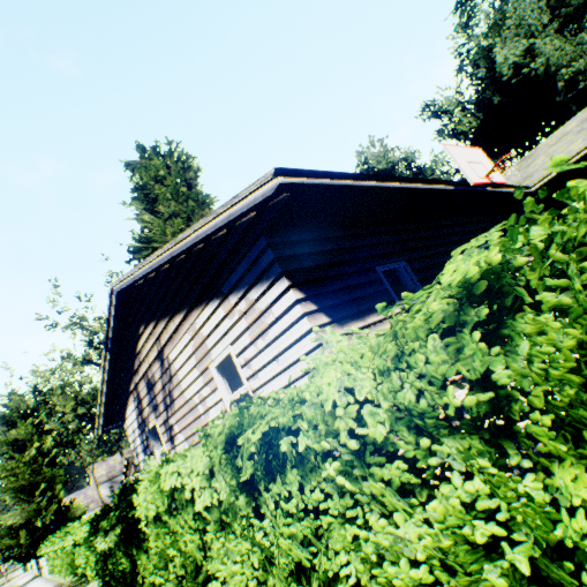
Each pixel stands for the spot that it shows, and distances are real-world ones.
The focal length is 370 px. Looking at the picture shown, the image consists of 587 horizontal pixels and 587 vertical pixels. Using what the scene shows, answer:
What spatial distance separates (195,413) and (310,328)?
4.57 meters

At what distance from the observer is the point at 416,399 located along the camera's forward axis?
7.47 feet

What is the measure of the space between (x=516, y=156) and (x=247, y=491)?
103ft

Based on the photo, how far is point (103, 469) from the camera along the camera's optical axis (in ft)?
248

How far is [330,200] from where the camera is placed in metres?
5.57

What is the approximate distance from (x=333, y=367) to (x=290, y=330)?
3042 millimetres

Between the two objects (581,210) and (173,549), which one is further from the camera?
(173,549)

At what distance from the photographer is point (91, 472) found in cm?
5928

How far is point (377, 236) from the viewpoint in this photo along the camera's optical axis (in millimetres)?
7243

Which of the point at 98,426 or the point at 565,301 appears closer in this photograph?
the point at 565,301

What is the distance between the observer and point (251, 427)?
3222 millimetres

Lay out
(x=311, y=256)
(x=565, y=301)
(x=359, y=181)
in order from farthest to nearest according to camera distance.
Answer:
(x=311, y=256), (x=359, y=181), (x=565, y=301)

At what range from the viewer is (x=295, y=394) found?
361cm

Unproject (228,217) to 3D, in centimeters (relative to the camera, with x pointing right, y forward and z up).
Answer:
(-91, 515, 107)

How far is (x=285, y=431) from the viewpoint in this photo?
3130 millimetres

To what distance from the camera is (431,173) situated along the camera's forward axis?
47729mm

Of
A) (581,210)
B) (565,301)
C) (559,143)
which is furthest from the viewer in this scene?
(559,143)

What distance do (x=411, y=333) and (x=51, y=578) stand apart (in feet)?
106

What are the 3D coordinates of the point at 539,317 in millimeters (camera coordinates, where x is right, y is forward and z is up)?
(1023, 1523, -100)

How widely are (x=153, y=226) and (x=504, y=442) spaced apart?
20.9m

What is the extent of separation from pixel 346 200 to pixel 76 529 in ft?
56.9

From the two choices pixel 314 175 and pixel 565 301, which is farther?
pixel 314 175

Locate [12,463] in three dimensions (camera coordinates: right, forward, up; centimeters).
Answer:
(-2496, 3368, -1500)
